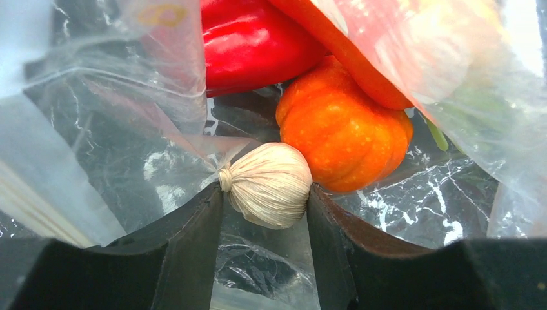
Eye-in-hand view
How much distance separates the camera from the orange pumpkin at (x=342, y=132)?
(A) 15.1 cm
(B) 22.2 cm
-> A
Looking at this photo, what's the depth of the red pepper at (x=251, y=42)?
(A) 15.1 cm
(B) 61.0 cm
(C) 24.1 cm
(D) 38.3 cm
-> A
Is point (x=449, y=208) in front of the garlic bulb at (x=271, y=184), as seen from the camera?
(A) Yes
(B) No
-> B
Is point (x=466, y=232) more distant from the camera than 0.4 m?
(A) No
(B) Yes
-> A
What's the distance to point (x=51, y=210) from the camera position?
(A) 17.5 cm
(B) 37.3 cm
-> A
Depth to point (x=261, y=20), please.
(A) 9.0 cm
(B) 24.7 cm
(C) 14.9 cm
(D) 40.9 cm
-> C
